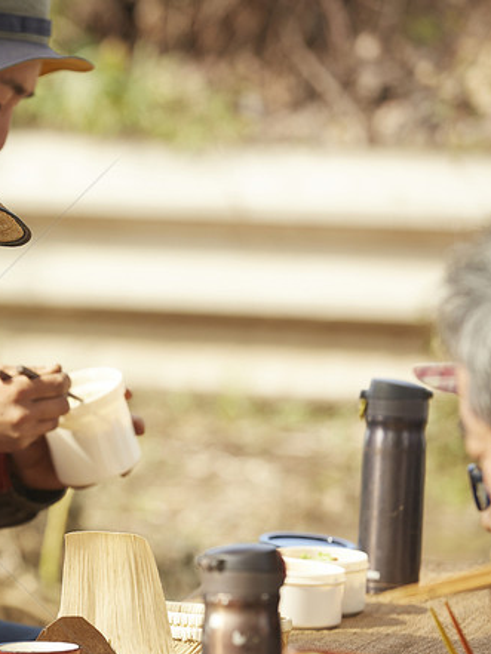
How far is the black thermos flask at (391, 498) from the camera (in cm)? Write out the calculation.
Edges: (396, 380), (393, 588)
Actual size ≈ 20.2 cm
Apparent size = sqrt((396 - 393)^2 + (588 - 380)^2) = 208 px
Focal length ≈ 4460 px
Depth = focal length * actual size / apparent size = 4460 * 20.2 / 208 = 433.1 cm
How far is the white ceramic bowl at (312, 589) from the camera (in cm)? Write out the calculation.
Edges: (312, 560), (312, 629)
Actual size ≈ 6.3 cm
Apparent size = 629 - 560 = 69 px
Depth = focal length * actual size / apparent size = 4460 * 6.3 / 69 = 407.2 cm
